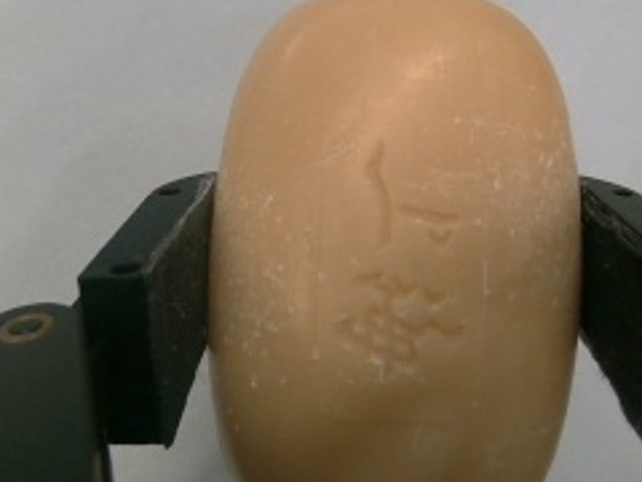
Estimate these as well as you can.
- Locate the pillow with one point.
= not in frame
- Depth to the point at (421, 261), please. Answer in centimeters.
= 7.9
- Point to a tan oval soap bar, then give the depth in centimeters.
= (394, 271), 7.9 centimeters
